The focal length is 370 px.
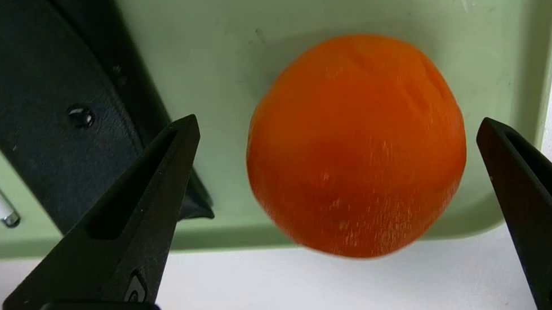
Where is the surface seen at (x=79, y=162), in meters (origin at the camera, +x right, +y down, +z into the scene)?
(-0.084, 0.003, 0.163)

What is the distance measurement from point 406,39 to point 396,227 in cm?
7.7

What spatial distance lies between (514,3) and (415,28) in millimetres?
35

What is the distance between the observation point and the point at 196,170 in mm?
200

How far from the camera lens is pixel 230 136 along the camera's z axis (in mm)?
183

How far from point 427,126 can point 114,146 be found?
4.98 inches

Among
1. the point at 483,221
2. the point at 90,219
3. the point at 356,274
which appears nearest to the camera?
the point at 90,219

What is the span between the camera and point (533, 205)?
0.082 m

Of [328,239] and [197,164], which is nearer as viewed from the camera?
[328,239]

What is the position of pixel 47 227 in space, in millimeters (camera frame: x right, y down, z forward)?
(-150, 48, 253)

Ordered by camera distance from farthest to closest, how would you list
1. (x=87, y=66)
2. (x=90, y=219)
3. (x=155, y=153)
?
(x=87, y=66) → (x=155, y=153) → (x=90, y=219)

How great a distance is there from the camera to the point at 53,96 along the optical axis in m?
0.147

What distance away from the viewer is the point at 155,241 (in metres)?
0.088

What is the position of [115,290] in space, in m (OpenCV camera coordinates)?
(-0.029, 0.025, 0.069)

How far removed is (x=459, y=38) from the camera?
13.6 cm

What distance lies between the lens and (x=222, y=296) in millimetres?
268

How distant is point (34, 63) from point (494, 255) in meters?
0.238

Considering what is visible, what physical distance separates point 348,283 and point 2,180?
22.1 centimetres

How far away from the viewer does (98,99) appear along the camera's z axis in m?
0.149

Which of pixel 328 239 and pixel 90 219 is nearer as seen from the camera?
pixel 90 219

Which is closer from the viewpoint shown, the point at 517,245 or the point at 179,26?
the point at 517,245

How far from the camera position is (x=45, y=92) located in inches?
5.73
